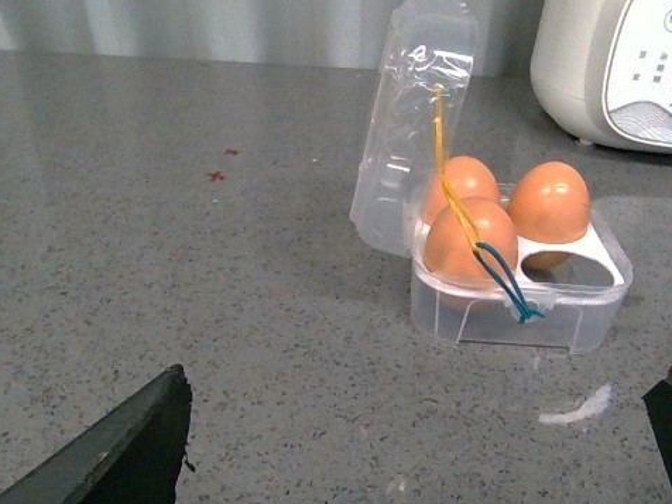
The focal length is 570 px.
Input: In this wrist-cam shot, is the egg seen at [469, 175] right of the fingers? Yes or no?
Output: yes
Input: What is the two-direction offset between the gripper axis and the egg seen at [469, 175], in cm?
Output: Shift 4.1 cm to the right and 3.1 cm down.
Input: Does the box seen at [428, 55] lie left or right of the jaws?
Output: Confirmed: right.
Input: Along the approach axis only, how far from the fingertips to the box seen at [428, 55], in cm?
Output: 13.3 cm or so.
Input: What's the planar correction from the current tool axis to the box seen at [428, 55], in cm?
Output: In the end effector's frame, pointing the fingers straight at the box seen at [428, 55] calls for a shift of 1.2 cm to the right and 3.5 cm up.
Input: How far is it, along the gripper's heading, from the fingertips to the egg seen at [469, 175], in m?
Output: Approximately 0.190 m.
